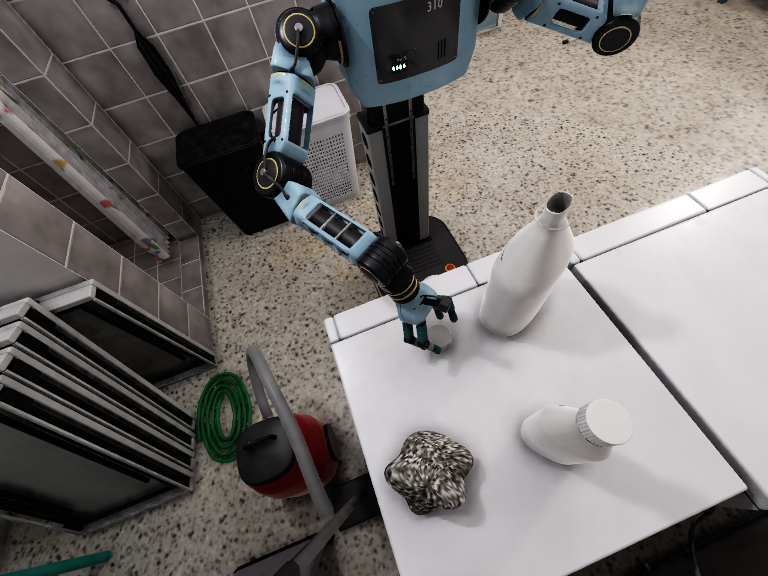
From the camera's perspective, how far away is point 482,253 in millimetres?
1828

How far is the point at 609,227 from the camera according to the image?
84.0cm

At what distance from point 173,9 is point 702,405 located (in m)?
2.16

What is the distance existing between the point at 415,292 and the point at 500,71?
9.369 feet

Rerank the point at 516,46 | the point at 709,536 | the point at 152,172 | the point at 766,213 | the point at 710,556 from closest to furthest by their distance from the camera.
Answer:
the point at 766,213 < the point at 710,556 < the point at 709,536 < the point at 152,172 < the point at 516,46

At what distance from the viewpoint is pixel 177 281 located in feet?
6.37

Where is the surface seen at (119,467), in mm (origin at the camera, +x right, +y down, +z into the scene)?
(-947, 642, 1181)

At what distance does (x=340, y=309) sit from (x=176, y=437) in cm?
90.3

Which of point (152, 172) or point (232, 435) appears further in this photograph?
point (152, 172)

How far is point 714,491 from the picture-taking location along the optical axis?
557mm

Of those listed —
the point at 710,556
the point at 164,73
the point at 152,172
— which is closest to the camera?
the point at 710,556

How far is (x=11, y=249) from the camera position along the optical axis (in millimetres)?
922

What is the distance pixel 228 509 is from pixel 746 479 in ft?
5.26

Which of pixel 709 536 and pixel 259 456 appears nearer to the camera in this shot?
pixel 259 456

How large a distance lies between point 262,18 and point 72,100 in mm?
874

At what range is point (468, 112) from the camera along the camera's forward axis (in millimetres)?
2456

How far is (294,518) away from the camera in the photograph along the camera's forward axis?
1317 millimetres

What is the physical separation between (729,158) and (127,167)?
3.32 m

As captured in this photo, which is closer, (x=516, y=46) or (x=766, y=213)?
(x=766, y=213)

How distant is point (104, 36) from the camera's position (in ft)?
4.50

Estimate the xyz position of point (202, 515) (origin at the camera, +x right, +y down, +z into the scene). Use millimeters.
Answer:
(-748, 938, 1361)

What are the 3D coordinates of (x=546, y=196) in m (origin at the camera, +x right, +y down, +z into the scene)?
(0.971, -0.547, 1.972)

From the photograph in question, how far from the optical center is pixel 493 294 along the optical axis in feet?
2.04
